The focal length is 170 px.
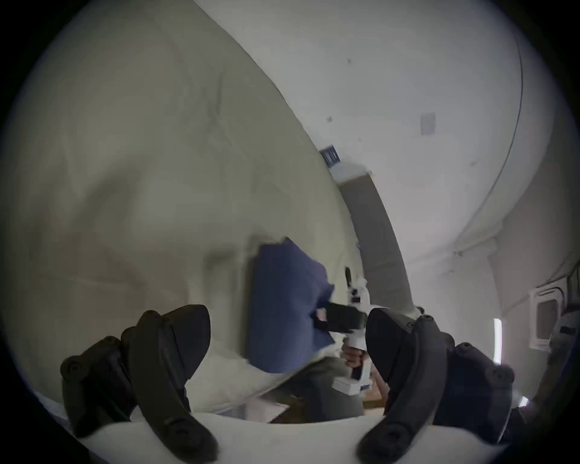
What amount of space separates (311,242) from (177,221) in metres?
0.330

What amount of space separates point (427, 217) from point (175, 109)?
120.26 inches

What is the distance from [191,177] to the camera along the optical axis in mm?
153

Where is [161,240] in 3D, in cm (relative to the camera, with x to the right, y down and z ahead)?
(-10.2, 0.6, 11.1)

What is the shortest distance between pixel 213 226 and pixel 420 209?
2.655m

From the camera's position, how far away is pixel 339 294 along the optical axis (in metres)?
0.543

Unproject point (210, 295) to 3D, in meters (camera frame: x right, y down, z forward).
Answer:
(-0.073, 0.058, 0.139)

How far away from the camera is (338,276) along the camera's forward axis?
1.891 feet

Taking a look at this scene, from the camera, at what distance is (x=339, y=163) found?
1.335 meters

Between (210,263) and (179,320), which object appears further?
(210,263)

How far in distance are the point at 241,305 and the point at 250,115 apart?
0.371m

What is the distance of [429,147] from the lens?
1103 mm

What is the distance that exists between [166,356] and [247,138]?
321 mm

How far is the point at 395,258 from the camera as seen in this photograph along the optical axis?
95.0 cm

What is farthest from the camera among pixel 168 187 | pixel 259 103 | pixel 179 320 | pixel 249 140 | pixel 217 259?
pixel 259 103

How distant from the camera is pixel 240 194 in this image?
0.219 meters

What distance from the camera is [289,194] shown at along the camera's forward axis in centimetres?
37.6

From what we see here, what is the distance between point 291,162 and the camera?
0.458 meters

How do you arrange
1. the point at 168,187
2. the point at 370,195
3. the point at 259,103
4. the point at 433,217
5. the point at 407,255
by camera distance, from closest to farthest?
the point at 168,187 → the point at 259,103 → the point at 370,195 → the point at 433,217 → the point at 407,255

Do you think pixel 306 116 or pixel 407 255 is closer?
pixel 306 116

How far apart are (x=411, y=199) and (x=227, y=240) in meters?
2.280

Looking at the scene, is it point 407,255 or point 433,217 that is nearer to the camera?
point 433,217

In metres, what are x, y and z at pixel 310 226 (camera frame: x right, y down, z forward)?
(0.054, -0.017, 0.449)
